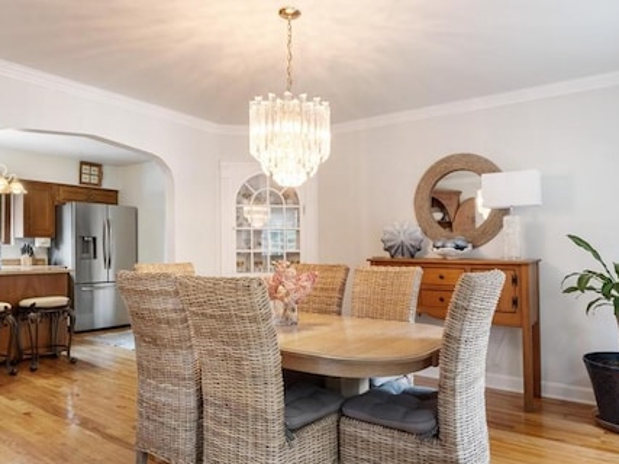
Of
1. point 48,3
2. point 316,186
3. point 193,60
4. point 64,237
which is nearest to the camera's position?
point 48,3

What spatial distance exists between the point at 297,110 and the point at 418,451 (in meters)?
1.74

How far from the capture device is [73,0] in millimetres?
2379

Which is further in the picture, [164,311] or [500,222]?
[500,222]

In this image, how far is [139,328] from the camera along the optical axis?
208 cm

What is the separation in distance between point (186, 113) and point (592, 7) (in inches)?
128

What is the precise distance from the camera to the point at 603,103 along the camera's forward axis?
11.2 feet

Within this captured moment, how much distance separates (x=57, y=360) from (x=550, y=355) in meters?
4.70

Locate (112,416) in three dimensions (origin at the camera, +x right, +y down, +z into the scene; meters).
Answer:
(-1.37, 1.29, 3.16)

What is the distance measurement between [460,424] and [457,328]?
1.16 ft

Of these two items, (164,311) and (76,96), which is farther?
(76,96)

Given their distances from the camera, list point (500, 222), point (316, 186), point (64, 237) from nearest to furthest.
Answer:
point (500, 222), point (316, 186), point (64, 237)

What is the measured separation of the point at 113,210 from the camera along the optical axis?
675 cm

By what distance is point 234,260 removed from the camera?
15.3 feet

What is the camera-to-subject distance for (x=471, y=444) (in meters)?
1.69

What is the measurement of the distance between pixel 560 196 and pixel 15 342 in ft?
17.1

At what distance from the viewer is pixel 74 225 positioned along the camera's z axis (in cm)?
630

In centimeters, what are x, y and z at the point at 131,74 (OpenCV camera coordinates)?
(-128, -113, 337)

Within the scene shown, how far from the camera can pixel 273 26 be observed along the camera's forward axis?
2624 mm

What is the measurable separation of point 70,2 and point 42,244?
509 cm

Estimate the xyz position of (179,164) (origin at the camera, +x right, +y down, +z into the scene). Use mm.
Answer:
(-1228, -628, 4373)

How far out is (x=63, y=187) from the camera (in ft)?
21.8

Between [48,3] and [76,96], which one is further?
[76,96]
